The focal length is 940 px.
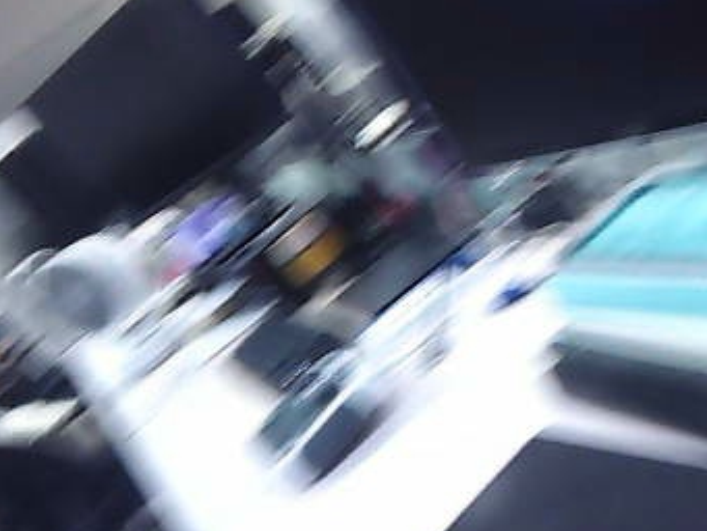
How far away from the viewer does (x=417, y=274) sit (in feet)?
4.37

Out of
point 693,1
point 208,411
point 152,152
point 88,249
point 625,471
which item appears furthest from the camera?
point 88,249

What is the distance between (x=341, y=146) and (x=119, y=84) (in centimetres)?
46.0

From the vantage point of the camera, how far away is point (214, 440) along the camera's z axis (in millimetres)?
1341

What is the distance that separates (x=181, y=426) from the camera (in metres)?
1.53

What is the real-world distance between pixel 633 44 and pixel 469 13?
0.472 ft

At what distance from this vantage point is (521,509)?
68.1 centimetres

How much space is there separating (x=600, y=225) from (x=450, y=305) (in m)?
0.41

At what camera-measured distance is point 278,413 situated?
3.445 ft

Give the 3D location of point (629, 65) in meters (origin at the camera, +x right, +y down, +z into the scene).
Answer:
(0.168, -0.122, 0.573)

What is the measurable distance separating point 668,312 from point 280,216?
1.15 m

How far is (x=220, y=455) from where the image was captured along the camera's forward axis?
1.27 m

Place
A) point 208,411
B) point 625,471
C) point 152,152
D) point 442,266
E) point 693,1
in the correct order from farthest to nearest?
point 152,152
point 208,411
point 442,266
point 625,471
point 693,1

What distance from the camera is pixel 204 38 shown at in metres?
1.47

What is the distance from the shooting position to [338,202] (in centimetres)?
152.7

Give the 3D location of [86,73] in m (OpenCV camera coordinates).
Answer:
(-0.457, -0.328, 1.690)

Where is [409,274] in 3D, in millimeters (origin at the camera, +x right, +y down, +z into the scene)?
(80, 13, 1350)

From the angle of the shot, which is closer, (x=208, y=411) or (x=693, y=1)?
(x=693, y=1)

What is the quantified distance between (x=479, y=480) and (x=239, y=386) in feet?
2.60

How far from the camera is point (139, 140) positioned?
172.3cm

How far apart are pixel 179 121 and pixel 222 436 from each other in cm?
57.8

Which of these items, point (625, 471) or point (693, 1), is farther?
point (625, 471)

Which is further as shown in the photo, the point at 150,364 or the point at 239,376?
the point at 150,364
